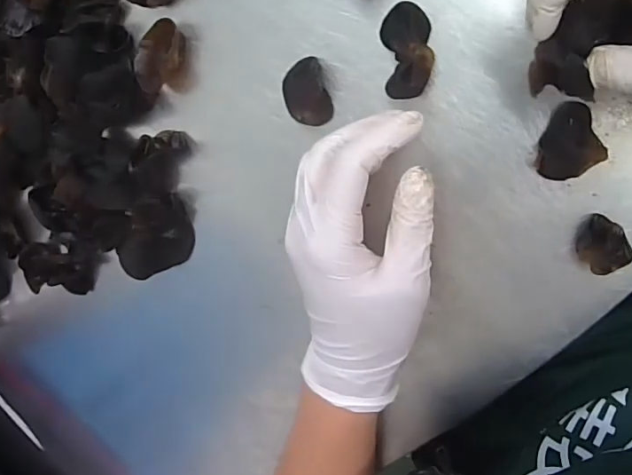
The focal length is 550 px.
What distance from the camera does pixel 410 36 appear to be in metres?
0.26

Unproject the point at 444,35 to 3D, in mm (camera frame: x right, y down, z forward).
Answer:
(67, -105, 266)

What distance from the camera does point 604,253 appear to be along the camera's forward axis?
25.2 centimetres

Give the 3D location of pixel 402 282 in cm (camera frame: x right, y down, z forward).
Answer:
(3.8, 2.1, 24.3)

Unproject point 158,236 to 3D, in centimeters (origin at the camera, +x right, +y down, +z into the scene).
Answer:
(-9.7, 0.2, 32.9)

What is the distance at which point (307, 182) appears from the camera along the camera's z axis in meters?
0.26

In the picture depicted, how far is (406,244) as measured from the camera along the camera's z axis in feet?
0.80

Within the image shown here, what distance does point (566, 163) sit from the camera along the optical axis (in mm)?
253

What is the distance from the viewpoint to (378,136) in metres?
0.24

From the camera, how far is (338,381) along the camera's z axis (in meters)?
0.28

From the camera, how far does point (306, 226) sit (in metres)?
0.25

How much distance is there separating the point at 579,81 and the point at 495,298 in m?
0.14

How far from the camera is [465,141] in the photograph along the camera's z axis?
280 mm
